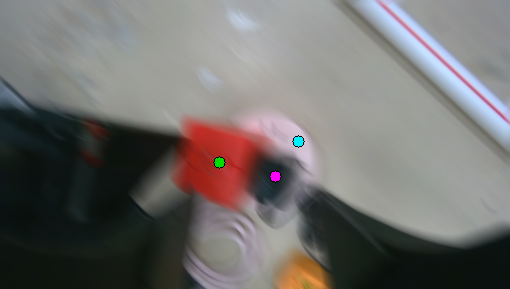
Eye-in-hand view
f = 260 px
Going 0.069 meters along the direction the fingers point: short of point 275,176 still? nope
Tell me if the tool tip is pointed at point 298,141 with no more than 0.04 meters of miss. nope
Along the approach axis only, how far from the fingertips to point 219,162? About 0.052 meters, forward only.
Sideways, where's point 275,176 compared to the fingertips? It's 0.015 meters right.
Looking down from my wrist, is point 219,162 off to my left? yep
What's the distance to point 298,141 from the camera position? 0.283 meters from the camera.
